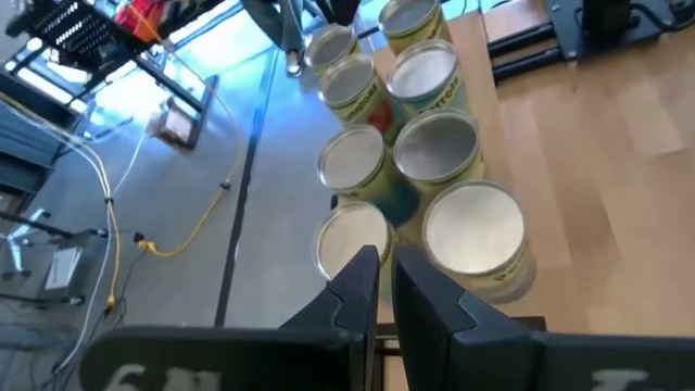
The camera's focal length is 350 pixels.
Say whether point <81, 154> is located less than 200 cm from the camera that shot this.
no
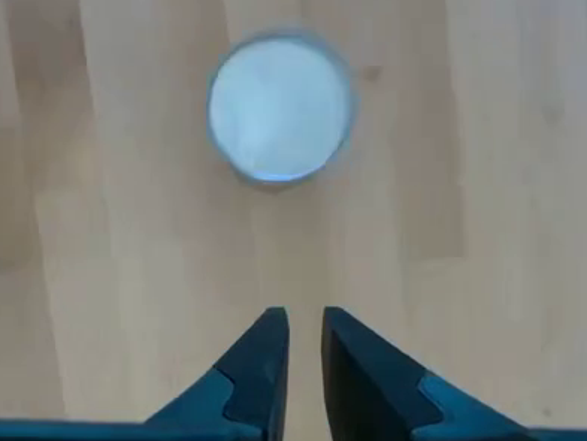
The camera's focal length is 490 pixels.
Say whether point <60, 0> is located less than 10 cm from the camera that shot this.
no
